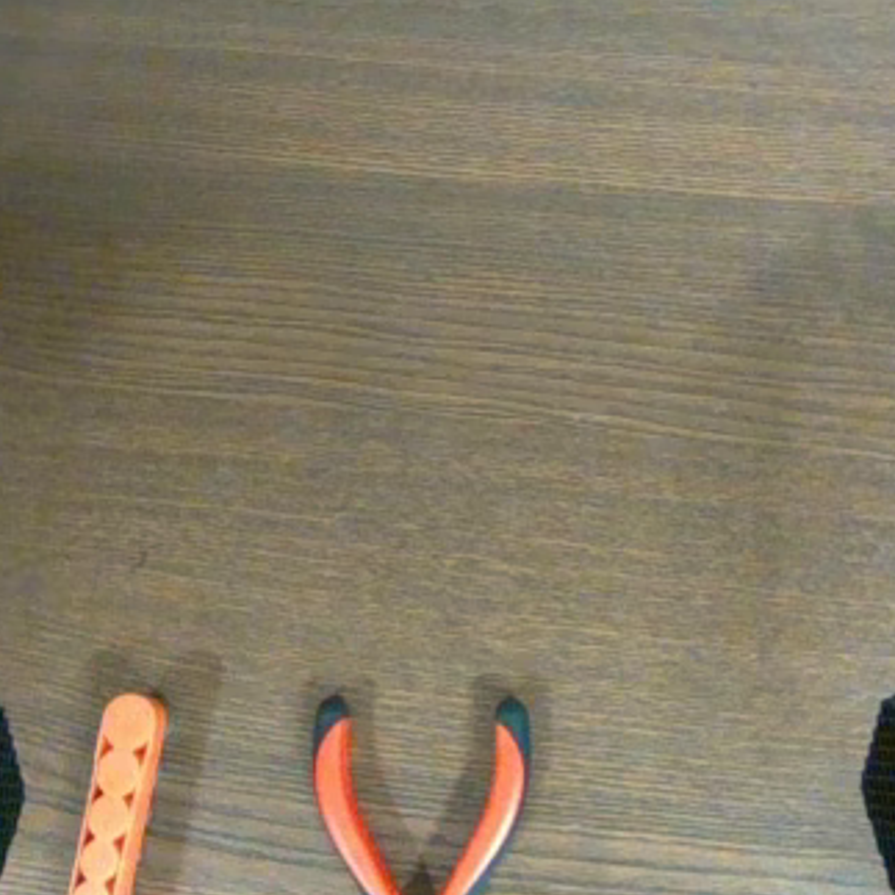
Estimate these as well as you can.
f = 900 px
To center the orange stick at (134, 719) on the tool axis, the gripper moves 11 centimeters to the left and 15 centimeters down.
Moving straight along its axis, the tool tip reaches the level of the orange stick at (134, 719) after 16 centimeters.
